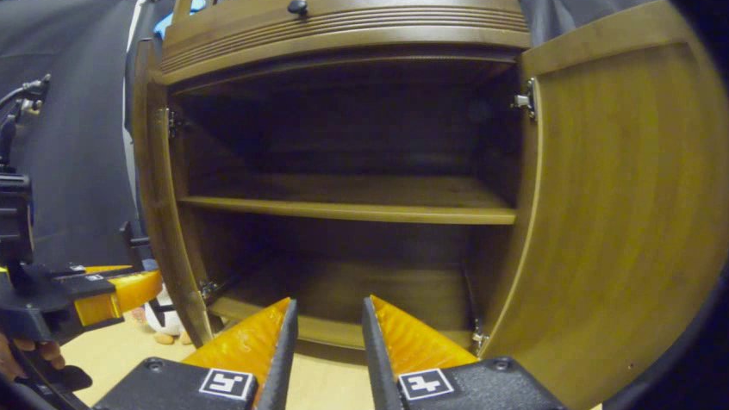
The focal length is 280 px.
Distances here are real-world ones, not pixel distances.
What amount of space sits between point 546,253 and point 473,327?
11.48 inches

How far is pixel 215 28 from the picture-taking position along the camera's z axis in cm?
29.3

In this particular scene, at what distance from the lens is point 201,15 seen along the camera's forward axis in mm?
289

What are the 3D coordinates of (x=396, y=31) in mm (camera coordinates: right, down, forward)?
(45, -224, 258)

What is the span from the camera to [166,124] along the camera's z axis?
13.50 inches

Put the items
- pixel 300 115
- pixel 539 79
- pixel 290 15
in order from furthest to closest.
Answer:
pixel 300 115 > pixel 290 15 > pixel 539 79

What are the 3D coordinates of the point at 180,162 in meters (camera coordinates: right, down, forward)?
(-0.324, -0.084, 0.407)

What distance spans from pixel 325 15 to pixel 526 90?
0.264 meters

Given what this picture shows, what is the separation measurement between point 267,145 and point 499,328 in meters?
0.682

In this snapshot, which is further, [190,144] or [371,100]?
[371,100]

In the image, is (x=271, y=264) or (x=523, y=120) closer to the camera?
(x=523, y=120)

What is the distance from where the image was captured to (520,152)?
0.998ft

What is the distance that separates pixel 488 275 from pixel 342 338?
0.941 feet

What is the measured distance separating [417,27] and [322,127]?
1.409 ft

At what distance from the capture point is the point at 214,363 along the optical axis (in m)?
0.075

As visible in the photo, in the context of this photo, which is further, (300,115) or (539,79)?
(300,115)

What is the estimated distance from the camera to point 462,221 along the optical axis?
0.325 metres

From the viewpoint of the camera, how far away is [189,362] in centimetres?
7.3

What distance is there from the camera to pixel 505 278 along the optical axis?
1.110ft

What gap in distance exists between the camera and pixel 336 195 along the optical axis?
42.9cm

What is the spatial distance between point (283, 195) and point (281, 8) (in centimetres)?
33.1

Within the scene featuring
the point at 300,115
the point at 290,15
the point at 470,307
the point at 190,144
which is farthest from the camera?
the point at 300,115

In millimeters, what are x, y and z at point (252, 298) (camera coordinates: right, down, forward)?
(-243, 240, 547)
